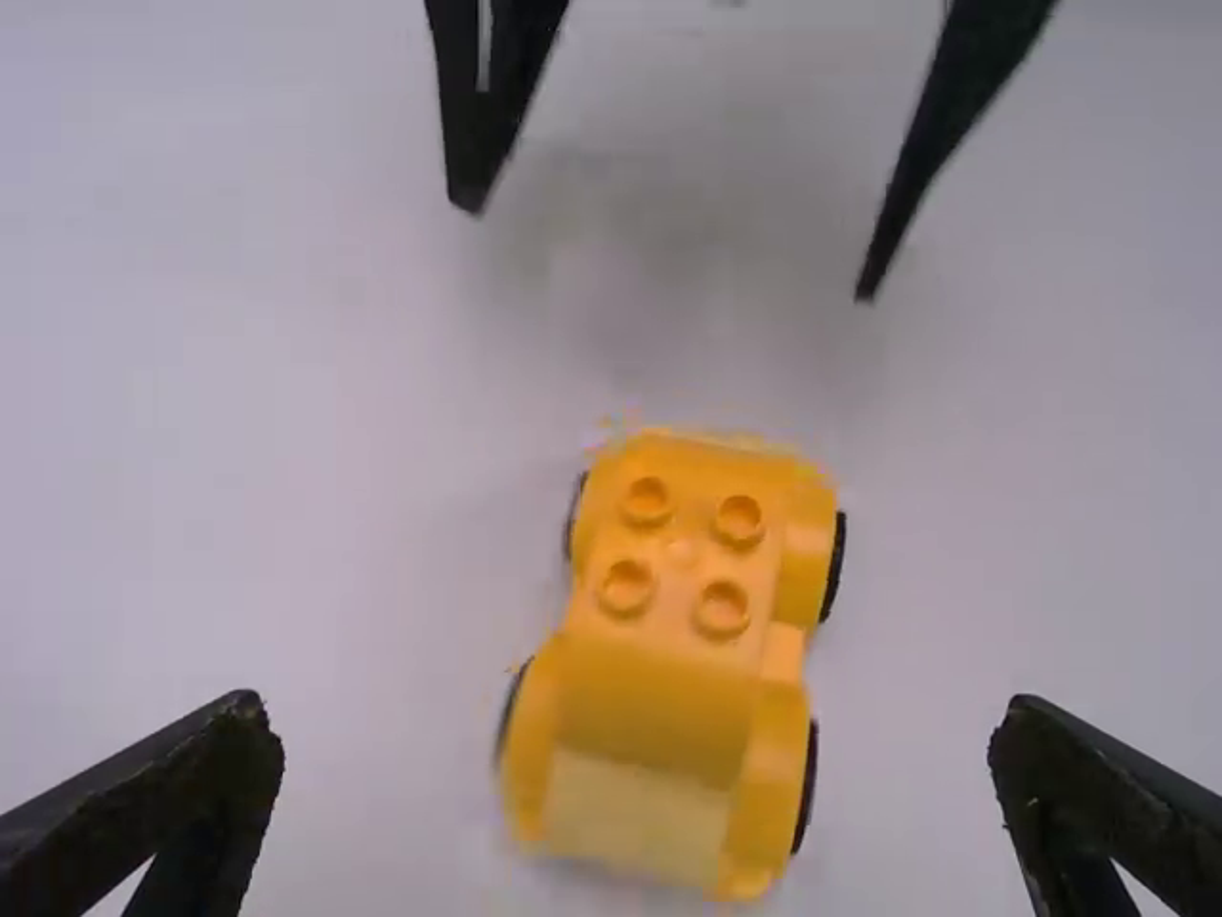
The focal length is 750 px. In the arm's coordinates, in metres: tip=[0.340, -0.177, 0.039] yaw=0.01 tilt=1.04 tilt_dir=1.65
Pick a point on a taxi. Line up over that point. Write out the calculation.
Taxi: at (673, 660)
Spot straight below the gripper: (660, 795)
Gap right in the picture ≈ 0.004 m
Gap up in the picture ≈ 0.019 m
Picture right, in the arm's axes = (cos(yaw), sin(yaw)) = (cos(0.01), sin(0.01)) = (1.000, 0.010)
Picture up, in the arm's axes = (-sin(yaw), cos(yaw)) = (-0.010, 1.000)
Move = gap right × picture right + gap up × picture up = 0.004 × (1.000, 0.010) + 0.019 × (-0.010, 1.000) = (0.004, 0.019) m
New position = tip + move = (0.340, -0.177) + (0.004, 0.019) = (0.344, -0.158) m
Distance to move = √(0.004² + 0.019²) = 0.019 m
Lined up already (within 0.02 m)? 0.019 < 0.02, so yes
